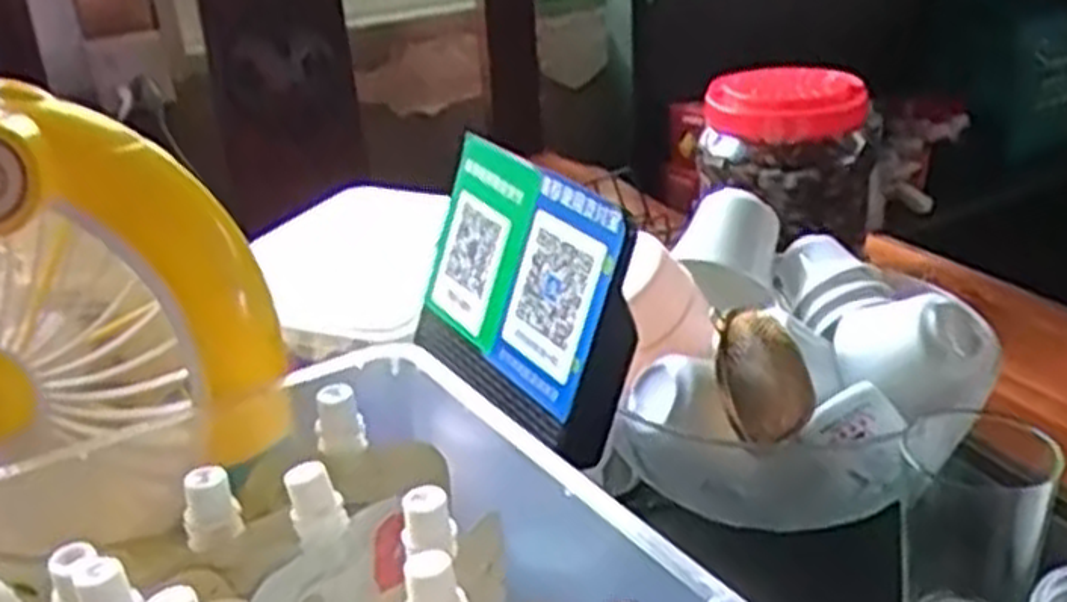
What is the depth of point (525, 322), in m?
0.49
